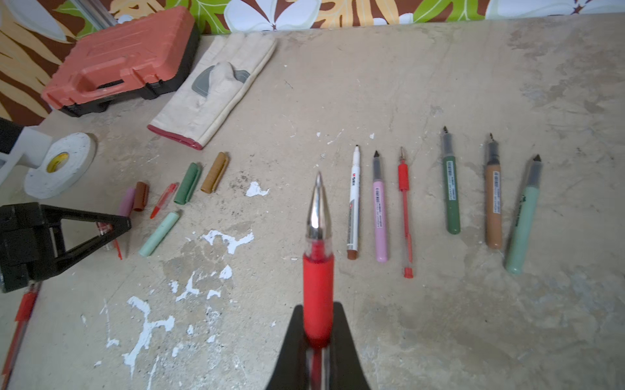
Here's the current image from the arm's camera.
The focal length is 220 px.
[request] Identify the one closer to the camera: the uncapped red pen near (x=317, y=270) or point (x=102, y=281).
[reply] Pretty sure it's the uncapped red pen near (x=317, y=270).
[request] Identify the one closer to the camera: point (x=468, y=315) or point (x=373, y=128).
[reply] Pretty sure it's point (x=468, y=315).
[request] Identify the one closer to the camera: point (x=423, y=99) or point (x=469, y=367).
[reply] Pretty sure it's point (x=469, y=367).
